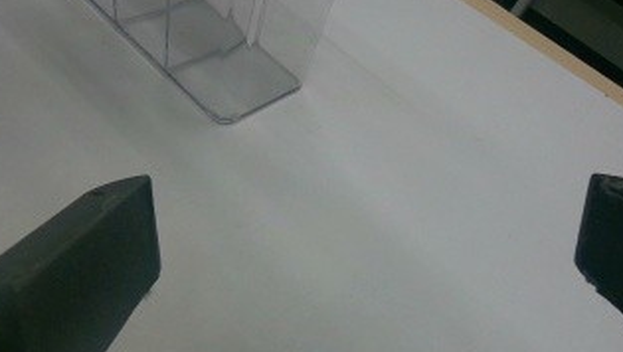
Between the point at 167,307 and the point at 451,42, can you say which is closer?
the point at 167,307

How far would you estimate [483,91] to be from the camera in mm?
285

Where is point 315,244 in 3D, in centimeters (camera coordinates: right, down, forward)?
(0.2, 2.8, 17.8)

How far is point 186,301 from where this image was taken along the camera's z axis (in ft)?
0.492

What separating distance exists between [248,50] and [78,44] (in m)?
0.095

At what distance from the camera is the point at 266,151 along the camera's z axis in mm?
200

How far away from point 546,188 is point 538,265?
5.7 cm

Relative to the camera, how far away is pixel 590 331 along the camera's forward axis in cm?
19.0

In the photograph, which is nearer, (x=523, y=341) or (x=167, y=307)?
(x=167, y=307)

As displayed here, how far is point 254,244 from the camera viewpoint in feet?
0.557

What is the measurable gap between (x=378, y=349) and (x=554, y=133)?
0.666ft

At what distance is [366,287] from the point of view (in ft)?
0.564

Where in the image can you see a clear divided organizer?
(204, 34)

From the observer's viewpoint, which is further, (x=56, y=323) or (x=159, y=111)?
(x=159, y=111)

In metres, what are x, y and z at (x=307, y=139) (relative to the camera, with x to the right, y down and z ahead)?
(-0.002, -0.018, 0.212)

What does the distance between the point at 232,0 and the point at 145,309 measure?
0.110 meters

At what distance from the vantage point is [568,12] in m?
1.440

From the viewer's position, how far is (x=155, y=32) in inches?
7.79
